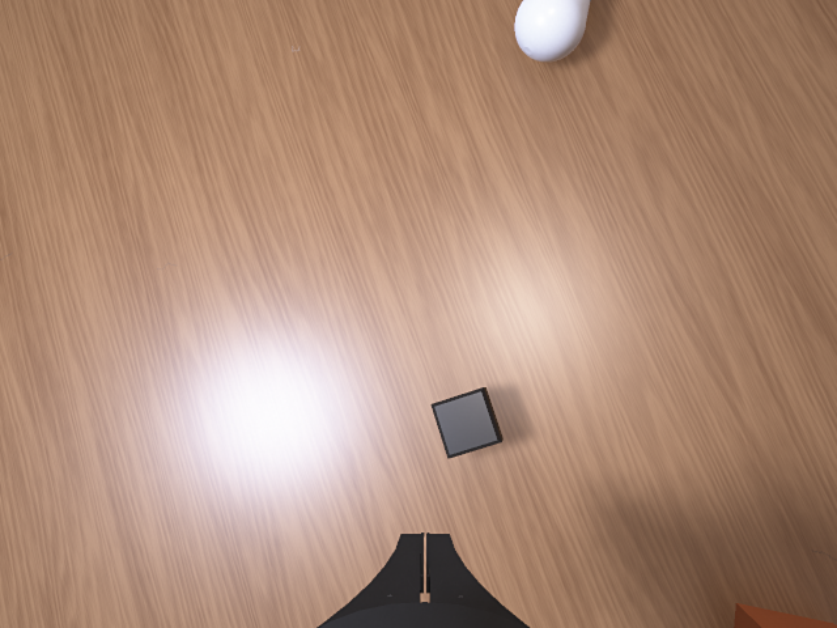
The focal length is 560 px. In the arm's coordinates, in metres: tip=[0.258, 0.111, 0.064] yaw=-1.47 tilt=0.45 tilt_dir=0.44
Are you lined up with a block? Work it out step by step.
Block: pixel (467, 423)
Where the gripper would land: (457, 487)
Gap right in the image: about 0.006 m
Gap up in the image: about 0.027 m
Image right, in the arm's axes = (cos(yaw), sin(yaw)) = (cos(-1.47), sin(-1.47)) = (0.101, -0.995)
Image up, in the arm's axes = (-sin(yaw), cos(yaw)) = (0.995, 0.101)
Move = gap right * image right + gap up * image up = 0.006 * (0.101, -0.995) + 0.027 * (0.995, 0.101) = (0.027, -0.003) m
Goal = tip + move = (0.258, 0.111) + (0.027, -0.003) = (0.285, 0.108) m
Distance to move = sqrt(0.027^2 + (-0.003)^2) = 0.027 m
Lined up (within 0.02 m)? 0.027 >= 0.02, so no
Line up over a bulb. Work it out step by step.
Bulb: pixel (551, 28)
Where the gripper would land: (457, 487)
Gap right in the image: about 0.040 m
Gap up in the image: about 0.179 m
Image right, in the arm's axes = (cos(yaw), sin(yaw)) = (cos(-1.47), sin(-1.47)) = (0.101, -0.995)
Image up, in the arm's axes = (-sin(yaw), cos(yaw)) = (0.995, 0.101)
Move = gap right * image right + gap up * image up = 0.040 * (0.101, -0.995) + 0.179 * (0.995, 0.101) = (0.182, -0.022) m
Goal = tip + move = (0.258, 0.111) + (0.182, -0.022) = (0.440, 0.089) m
Distance to move = sqrt(0.182^2 + (-0.022)^2) = 0.183 m
Lined up already (within 0.02 m)? 0.183 >= 0.02, so no
